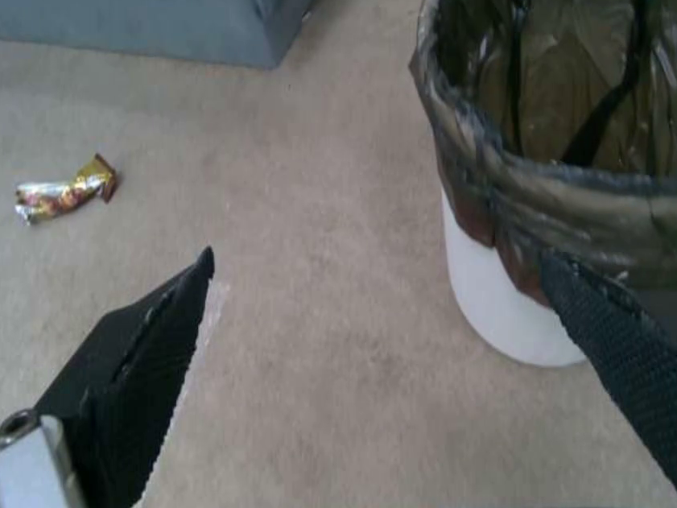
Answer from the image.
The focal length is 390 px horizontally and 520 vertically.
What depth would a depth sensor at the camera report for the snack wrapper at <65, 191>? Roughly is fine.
Its depth is about 72 cm.
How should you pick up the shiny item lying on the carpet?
Pinch it gently around its middle.
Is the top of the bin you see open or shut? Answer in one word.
Open
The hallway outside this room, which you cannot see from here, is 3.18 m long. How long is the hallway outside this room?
The hallway is 3.18 m long.
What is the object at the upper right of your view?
It is a white trash bin lined with a dark plastic bag.
